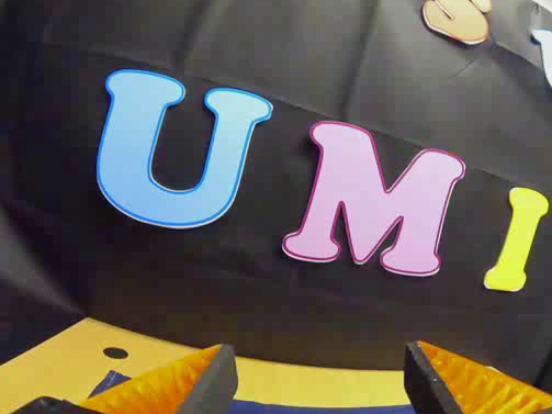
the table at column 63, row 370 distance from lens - 48.1 centimetres.
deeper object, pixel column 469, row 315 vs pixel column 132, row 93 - Pixel column 469, row 315.
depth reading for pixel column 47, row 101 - 59.6 centimetres.
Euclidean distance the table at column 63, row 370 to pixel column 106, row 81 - 61.8 centimetres.
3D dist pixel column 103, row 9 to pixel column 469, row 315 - 114.7 centimetres.
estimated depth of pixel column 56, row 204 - 65.0 centimetres.
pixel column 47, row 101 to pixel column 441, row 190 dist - 85.8 centimetres.
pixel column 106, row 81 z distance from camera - 59.8 centimetres.
